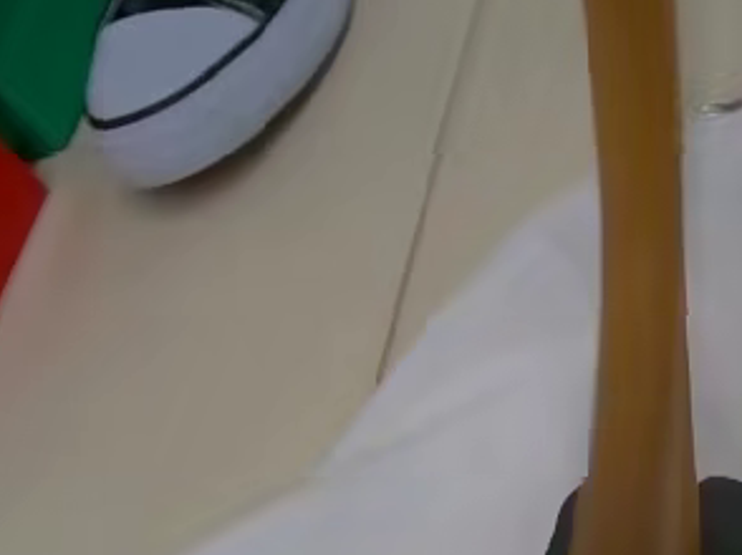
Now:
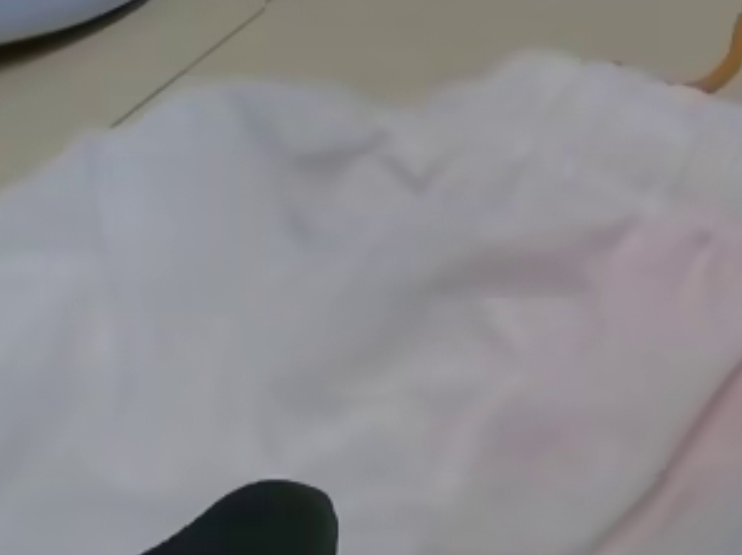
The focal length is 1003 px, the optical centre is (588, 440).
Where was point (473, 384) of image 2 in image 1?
out of view
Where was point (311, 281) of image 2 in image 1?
out of view
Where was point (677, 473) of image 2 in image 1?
out of view
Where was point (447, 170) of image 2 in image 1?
out of view
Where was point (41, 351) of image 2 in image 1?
hidden
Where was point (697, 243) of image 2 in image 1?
out of view
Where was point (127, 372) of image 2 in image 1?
out of view
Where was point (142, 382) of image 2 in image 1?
out of view
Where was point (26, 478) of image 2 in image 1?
out of view
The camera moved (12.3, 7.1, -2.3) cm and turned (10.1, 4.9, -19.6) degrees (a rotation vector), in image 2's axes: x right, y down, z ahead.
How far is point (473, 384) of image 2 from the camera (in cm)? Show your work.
Match in image 1: out of view, so can't triangulate
Depth by eye ≈ 22.6 cm
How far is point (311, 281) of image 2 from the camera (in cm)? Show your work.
Match in image 1: out of view, so can't triangulate
Depth by eye ≈ 25.6 cm
